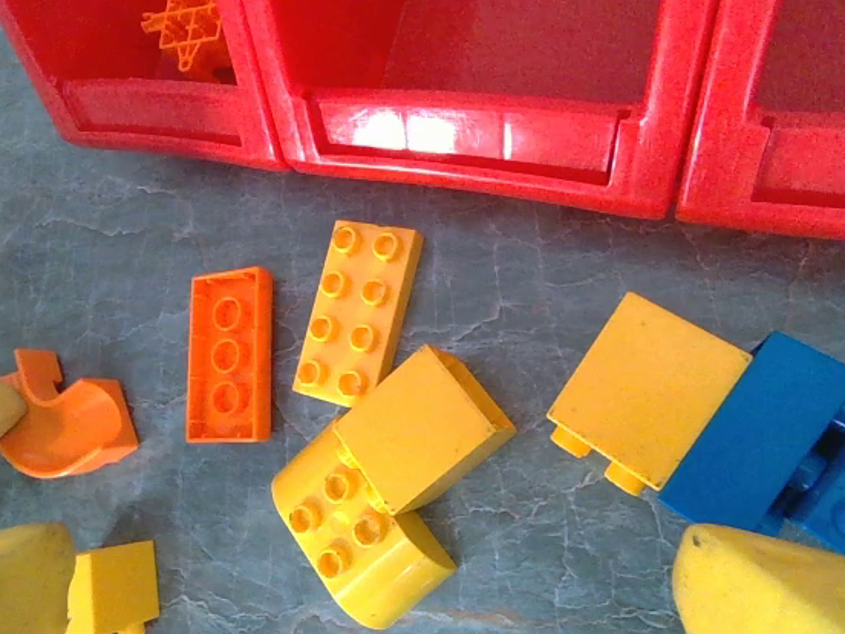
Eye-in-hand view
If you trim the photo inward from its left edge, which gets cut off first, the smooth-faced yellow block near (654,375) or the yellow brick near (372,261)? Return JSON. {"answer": "the yellow brick"}
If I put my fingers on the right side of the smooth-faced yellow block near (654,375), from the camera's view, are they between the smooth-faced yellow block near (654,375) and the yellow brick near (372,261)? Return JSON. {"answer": "no"}
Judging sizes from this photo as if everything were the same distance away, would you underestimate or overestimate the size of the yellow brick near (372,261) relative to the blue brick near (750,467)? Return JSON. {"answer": "underestimate"}
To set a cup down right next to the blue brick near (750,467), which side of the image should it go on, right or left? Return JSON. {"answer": "right"}
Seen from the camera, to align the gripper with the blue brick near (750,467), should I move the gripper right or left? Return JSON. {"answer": "right"}
